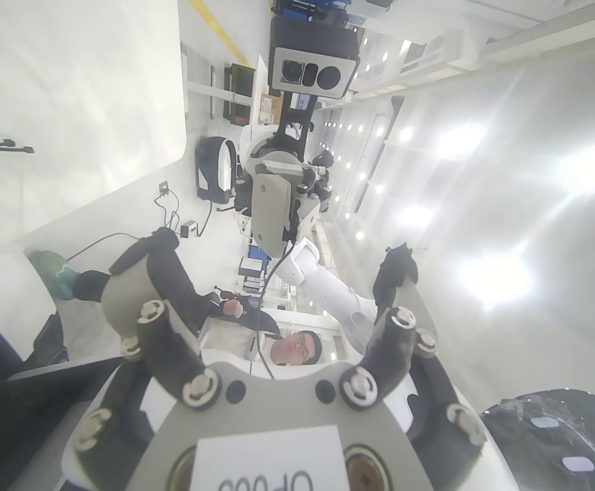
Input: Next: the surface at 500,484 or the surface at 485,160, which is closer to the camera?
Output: the surface at 500,484
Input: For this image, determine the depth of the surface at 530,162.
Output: 3.42 m
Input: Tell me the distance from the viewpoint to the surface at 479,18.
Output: 3.80 m
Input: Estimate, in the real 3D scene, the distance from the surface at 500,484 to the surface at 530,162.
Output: 5.19 m
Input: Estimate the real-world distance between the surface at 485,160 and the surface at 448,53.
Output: 2.32 m
